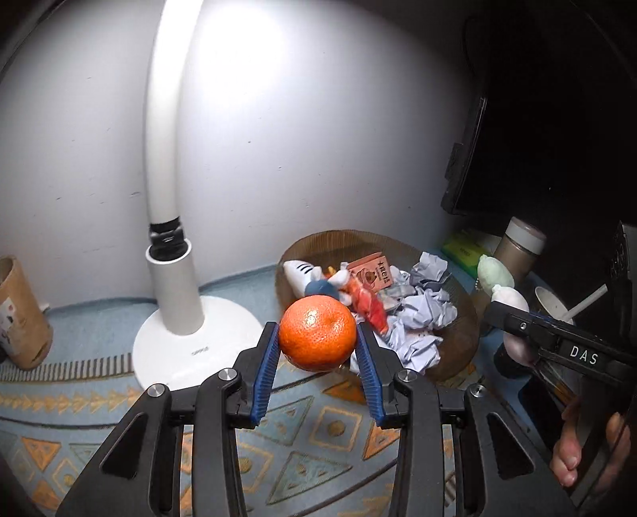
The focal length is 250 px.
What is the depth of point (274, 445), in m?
0.18
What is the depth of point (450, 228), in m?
0.57
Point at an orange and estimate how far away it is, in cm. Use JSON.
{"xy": [317, 329], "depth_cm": 10.3}
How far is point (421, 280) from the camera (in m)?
0.31
